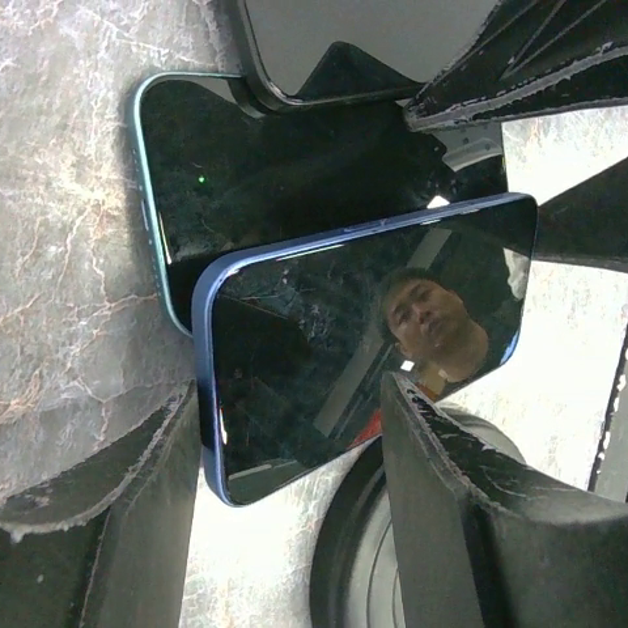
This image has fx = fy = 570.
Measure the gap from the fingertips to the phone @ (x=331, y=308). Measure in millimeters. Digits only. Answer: 23
